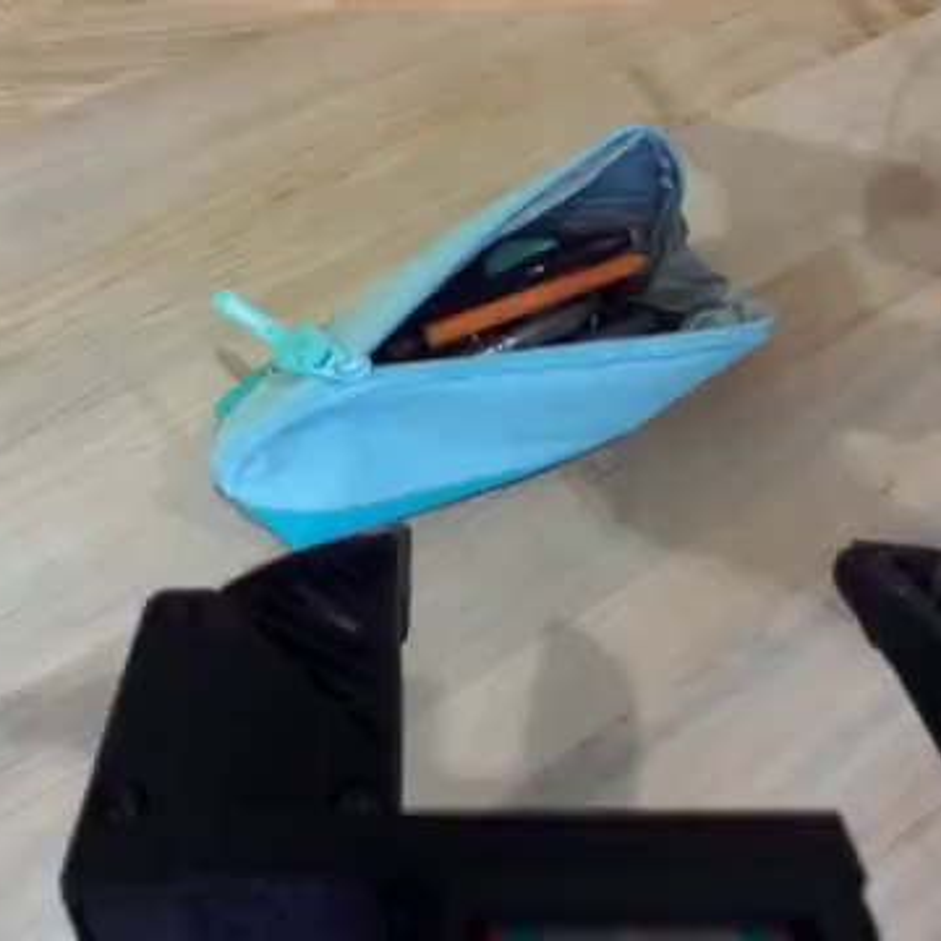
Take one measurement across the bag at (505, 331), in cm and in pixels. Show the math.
True span ~ 23.1 cm
Edges: (212, 454), (695, 253)
Apparent span = sqrt((695 - 212)**2 + (454 - 253)**2) = 523 px
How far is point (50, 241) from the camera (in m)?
0.423
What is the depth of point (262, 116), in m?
0.458
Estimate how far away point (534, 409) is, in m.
0.363
